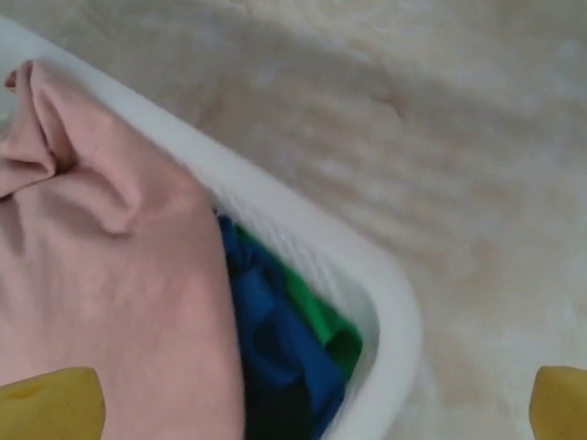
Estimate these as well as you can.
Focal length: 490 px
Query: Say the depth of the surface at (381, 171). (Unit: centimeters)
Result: 29.0 cm
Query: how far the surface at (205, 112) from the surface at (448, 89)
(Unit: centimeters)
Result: 17.0 cm
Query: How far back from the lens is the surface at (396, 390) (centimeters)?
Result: 15.4 cm
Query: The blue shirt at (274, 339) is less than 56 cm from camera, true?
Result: yep
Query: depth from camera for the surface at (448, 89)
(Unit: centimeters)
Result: 28.9 cm
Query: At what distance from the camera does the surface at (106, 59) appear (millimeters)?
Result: 414 mm
